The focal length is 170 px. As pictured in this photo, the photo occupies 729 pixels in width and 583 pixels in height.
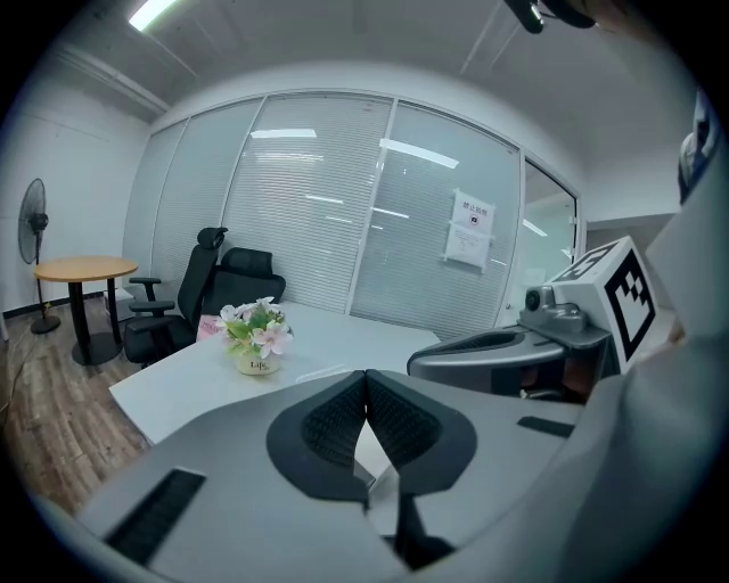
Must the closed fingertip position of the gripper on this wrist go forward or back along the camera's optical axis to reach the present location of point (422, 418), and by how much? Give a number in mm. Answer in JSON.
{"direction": "back", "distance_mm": 54}

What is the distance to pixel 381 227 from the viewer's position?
1029 mm

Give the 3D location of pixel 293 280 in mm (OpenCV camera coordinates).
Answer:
(-457, -51, 1063)

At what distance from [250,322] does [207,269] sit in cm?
81.2

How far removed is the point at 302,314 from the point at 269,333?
568 mm

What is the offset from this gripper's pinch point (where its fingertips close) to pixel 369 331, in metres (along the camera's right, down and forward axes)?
(0.023, 0.173, 0.766)

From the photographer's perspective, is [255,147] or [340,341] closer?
[340,341]

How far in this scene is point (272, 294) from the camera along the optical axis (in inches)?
37.55

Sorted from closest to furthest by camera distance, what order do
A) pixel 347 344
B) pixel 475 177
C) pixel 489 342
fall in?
pixel 489 342, pixel 347 344, pixel 475 177

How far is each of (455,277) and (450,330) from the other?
0.38m

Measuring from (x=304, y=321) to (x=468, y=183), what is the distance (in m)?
1.37

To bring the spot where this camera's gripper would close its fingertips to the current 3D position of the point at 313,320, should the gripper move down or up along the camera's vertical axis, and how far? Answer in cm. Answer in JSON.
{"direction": "down", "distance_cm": 11.3}

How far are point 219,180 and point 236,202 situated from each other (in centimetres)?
30.3

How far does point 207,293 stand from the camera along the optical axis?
2.771 ft

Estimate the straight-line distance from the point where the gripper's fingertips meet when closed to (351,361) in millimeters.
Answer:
507

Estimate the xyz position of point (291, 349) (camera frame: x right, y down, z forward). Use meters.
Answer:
(-0.256, 0.213, 0.558)

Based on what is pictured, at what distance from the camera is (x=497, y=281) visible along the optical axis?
107.3cm

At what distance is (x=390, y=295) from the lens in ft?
3.56

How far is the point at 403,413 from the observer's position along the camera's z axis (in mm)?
66

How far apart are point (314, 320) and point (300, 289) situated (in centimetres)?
30.6

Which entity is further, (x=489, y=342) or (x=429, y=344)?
(x=429, y=344)

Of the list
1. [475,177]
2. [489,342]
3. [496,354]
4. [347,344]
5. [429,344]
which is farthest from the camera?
[475,177]

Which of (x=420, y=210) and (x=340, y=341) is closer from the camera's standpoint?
(x=340, y=341)

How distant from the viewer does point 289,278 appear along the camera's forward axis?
1061 millimetres

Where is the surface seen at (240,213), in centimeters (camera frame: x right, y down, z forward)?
(-87.7, -53.8, 101.2)

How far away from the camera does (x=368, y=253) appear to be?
105.0cm

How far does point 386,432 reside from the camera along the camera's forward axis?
77 millimetres
